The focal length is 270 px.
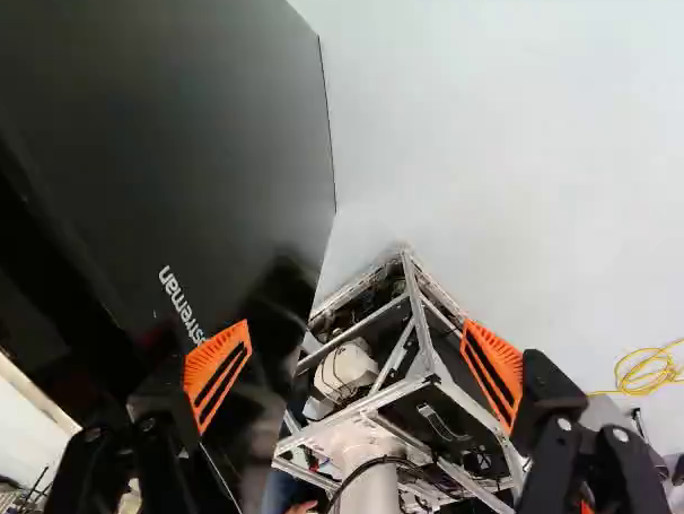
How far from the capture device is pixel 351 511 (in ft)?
1.573

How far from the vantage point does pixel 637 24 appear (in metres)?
0.592

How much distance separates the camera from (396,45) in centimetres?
66.4

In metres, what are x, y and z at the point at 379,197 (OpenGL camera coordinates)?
(0.121, 0.187, -0.851)

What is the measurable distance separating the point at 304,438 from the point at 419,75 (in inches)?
36.00

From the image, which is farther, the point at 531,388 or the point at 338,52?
the point at 338,52

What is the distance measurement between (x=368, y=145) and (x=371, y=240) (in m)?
0.302

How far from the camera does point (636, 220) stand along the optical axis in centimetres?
81.1

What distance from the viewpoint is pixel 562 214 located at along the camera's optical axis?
821 millimetres

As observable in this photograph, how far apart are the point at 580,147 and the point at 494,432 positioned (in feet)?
2.584

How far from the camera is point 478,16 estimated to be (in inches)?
24.51

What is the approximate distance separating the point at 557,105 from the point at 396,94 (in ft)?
1.391

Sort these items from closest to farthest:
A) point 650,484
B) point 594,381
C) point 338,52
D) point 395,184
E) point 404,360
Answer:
point 650,484
point 404,360
point 338,52
point 395,184
point 594,381

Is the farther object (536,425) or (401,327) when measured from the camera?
(401,327)

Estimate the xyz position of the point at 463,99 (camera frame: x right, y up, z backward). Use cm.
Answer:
(31.9, 41.1, -70.5)

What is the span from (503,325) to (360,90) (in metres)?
0.995

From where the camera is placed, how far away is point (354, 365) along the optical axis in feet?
2.155

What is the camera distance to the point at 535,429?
0.337 ft

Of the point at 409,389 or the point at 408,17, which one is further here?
the point at 408,17

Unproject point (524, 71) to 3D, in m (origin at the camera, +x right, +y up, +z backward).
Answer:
(0.458, 0.465, -0.665)

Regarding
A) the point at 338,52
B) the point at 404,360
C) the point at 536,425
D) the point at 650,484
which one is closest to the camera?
the point at 650,484

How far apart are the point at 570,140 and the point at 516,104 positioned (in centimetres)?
19.5

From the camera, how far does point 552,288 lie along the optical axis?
3.112ft
